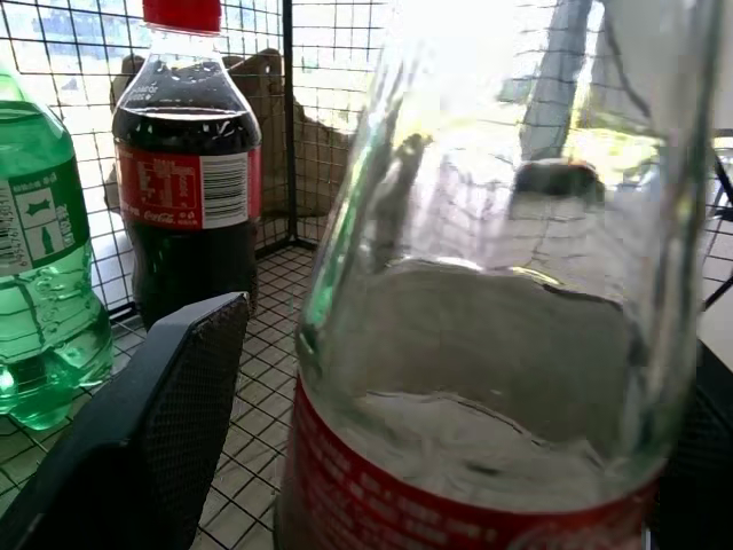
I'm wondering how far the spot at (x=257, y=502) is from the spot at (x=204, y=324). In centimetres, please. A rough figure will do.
About 11cm.

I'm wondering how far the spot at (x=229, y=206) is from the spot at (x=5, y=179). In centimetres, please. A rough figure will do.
About 8cm.

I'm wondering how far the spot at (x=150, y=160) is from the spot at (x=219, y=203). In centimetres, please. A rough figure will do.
About 3cm.

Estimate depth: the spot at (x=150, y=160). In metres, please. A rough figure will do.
About 0.18m.

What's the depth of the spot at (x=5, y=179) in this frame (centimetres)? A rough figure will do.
About 14cm.

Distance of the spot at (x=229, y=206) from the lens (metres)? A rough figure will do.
About 0.20m.

